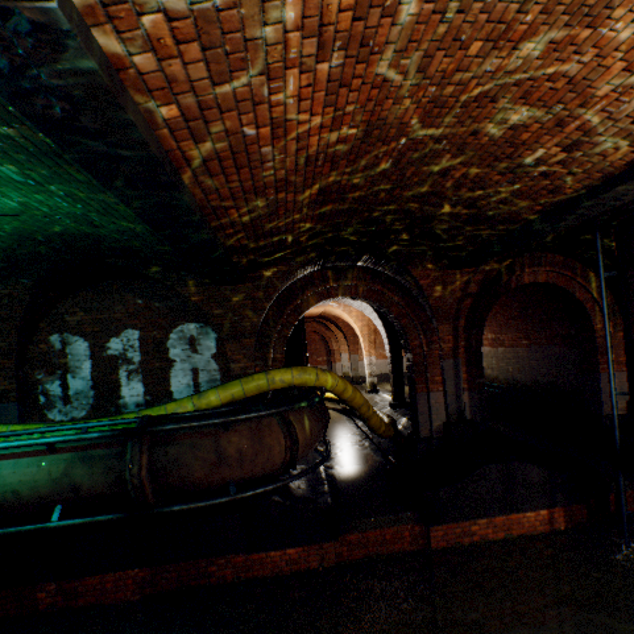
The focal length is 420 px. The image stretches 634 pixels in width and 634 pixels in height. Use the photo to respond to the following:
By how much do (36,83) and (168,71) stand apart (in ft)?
2.13

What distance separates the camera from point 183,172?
3.71 metres

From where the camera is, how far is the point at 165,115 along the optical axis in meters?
2.88

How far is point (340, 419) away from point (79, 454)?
1210 cm

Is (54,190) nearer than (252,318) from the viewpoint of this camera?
Yes

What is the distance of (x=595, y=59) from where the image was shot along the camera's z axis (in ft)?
9.75

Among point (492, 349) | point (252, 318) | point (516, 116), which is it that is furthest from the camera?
point (492, 349)

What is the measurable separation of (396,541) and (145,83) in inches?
322

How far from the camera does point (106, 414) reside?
968 cm

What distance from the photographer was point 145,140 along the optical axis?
9.32 feet

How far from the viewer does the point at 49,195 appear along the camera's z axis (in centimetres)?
454

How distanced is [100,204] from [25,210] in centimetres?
125

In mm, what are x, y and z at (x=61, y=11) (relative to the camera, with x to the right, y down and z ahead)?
(-1002, -1201, 1813)

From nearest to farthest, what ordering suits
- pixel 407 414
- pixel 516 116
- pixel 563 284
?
pixel 516 116 < pixel 563 284 < pixel 407 414

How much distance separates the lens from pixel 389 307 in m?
10.3

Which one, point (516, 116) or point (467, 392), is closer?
point (516, 116)

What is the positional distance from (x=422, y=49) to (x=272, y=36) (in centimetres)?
104

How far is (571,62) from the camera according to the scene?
302cm

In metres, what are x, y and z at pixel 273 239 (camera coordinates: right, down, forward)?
(-0.65, -1.18, 6.71)

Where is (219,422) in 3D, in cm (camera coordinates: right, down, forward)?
(-130, 145, 575)

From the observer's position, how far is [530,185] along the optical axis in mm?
5025

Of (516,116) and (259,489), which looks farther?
(259,489)

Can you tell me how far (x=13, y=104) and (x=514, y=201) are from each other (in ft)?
17.3
